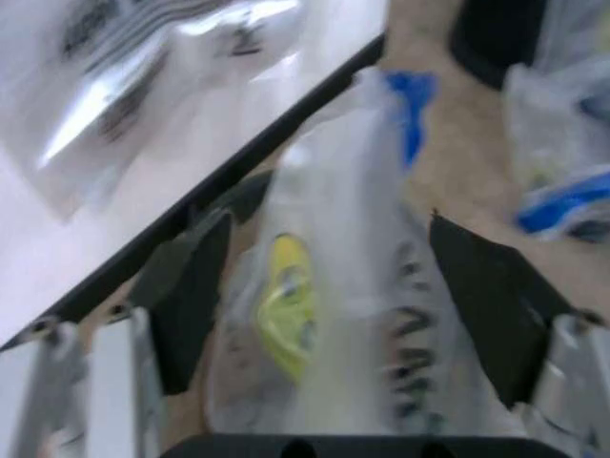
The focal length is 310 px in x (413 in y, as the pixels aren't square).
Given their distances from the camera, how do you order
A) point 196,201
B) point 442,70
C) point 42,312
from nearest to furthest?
1. point 42,312
2. point 196,201
3. point 442,70

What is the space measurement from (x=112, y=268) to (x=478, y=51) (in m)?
0.804

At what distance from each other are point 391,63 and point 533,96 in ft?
0.999

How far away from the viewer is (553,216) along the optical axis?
51.1cm

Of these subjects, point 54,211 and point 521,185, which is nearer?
point 54,211

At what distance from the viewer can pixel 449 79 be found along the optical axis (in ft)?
2.413

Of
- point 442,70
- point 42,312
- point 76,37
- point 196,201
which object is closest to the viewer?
point 76,37

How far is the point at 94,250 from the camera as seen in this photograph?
0.443 meters

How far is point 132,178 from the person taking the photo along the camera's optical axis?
1.414 ft

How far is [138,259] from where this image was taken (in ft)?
1.648

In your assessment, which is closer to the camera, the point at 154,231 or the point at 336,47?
the point at 154,231

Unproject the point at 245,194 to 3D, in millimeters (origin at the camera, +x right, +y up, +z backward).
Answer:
(-108, 51, -582)

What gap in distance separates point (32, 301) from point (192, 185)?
0.240 m

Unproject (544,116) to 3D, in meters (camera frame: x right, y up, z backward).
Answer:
(0.448, 0.158, -0.575)

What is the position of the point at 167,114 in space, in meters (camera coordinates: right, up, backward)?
(-0.166, 0.106, -0.378)

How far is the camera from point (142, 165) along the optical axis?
0.431 meters

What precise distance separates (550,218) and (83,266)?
2.397 ft

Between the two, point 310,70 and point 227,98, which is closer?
point 227,98

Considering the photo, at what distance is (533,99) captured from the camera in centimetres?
58.4

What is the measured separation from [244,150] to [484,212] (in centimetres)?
45.2

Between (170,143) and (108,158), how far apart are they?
133 mm

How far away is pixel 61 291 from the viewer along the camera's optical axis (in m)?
0.437

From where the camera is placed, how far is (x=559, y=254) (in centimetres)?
54.1
